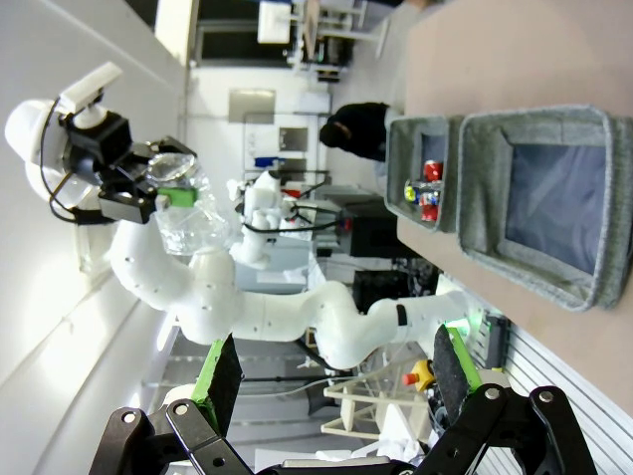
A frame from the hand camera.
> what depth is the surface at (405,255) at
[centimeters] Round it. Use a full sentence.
Along the camera's viewing axis, the surface at (405,255) is 208cm out.
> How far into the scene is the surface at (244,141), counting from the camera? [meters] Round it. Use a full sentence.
The surface at (244,141) lies at roughly 5.76m from the camera.
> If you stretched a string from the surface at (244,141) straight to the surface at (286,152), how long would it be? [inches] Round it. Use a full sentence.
From the surface at (244,141) to the surface at (286,152) it is 28in.
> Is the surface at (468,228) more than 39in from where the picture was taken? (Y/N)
N.
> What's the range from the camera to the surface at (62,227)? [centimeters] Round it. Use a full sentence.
The estimated depth of the surface at (62,227) from the camera is 203cm.
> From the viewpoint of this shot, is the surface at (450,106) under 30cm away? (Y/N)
N.
